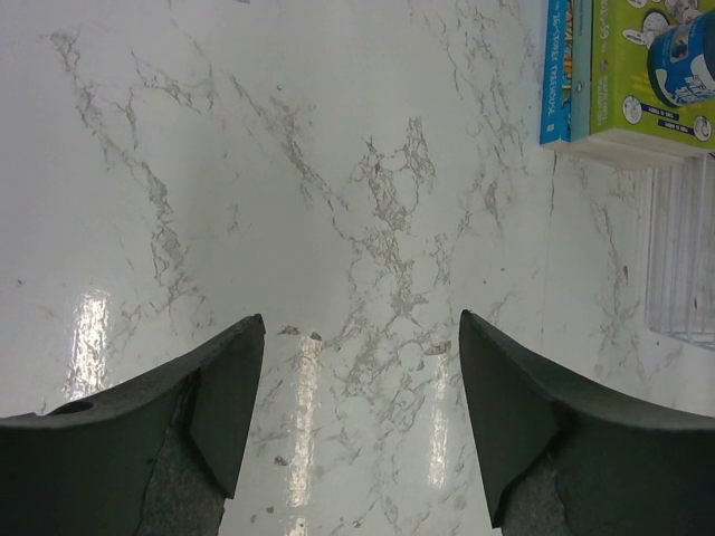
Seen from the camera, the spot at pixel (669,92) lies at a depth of 354 mm.
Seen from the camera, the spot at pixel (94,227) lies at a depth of 259 mm.
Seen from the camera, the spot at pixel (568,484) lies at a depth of 68 mm.
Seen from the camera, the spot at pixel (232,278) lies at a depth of 292 mm.
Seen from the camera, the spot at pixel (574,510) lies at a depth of 69 mm.
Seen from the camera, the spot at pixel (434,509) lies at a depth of 358 mm.
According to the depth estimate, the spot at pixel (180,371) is 95 mm from the camera.
